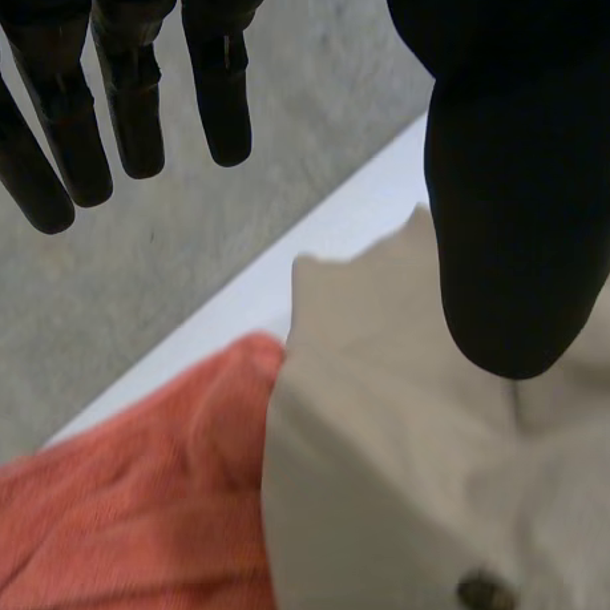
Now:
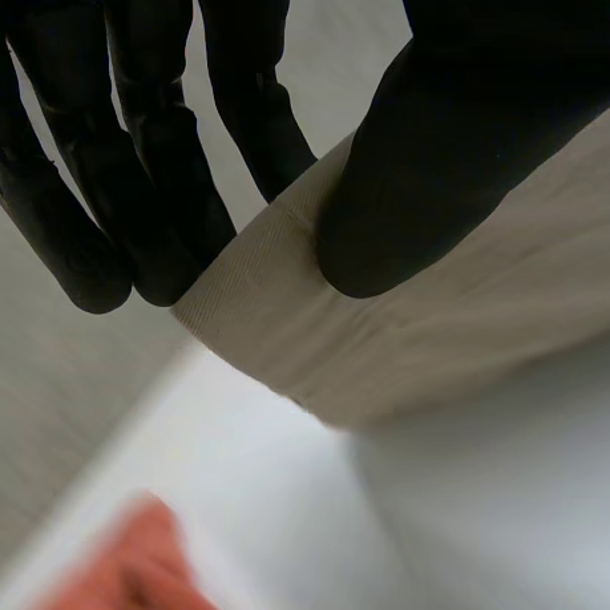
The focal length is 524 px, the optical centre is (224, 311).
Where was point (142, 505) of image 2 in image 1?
[260, 340]
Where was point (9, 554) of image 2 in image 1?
[87, 400]
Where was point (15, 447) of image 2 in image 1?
[110, 295]
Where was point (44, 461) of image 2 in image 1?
[134, 316]
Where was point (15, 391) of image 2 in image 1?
[119, 239]
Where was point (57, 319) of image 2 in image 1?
[171, 175]
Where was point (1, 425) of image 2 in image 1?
[101, 271]
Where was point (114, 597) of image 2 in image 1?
[261, 382]
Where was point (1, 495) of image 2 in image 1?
[90, 340]
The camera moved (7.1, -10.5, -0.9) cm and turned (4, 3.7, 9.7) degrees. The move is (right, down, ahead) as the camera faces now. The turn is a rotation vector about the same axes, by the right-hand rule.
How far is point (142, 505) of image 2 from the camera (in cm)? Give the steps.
Match in image 1: (260, 340)
Lens distortion: small
Corrected for the turn = (260, 340) rotated by (-4, -3.7, -9.7) degrees = (234, 373)
Shift in y = 373 - 505 = -132 px
Pixels from centre = 373 - 311 = 62 px
Depth = (focal length * move down - pixels from centre * move ahead) / shift = (524 * (-10.5) - 62 * (-0.9)) / (-132) = (-5502 - (-55.8)) / (-132) = -5446.2 / (-132) = 41.3 cm
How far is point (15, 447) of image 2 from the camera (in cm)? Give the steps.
Match in image 1: (110, 295)
Lens distortion: small
Corrected for the turn = (110, 295) rotated by (-4, -3.7, -9.7) degrees = (76, 354)
Shift in y = 354 - 447 = -93 px
Pixels from centre = 354 - 311 = 43 px
Depth = (focal length * move down - pixels from centre * move ahead) / shift = (524 * (-10.5) - 43 * (-0.9)) / (-93) = (-5502 - (-38.7)) / (-93) = -5463.3 / (-93) = 58.7 cm
